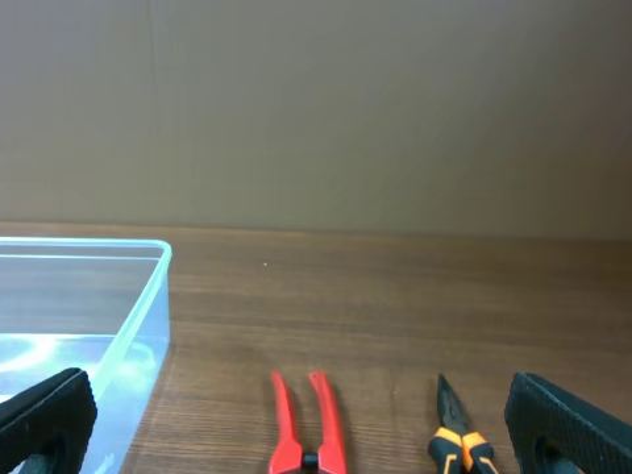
Query: Along the camera's left-right direction, which way would the orange-and-black pliers at (458, 448) have to move to get closer to the red pliers at (286, 452): left or right?
Result: Left
Query: Imagine looking back at the camera from the far side of the scene. Would the orange-and-black pliers at (458, 448) be on your right or left compared to the red pliers at (286, 452)?
Result: Left
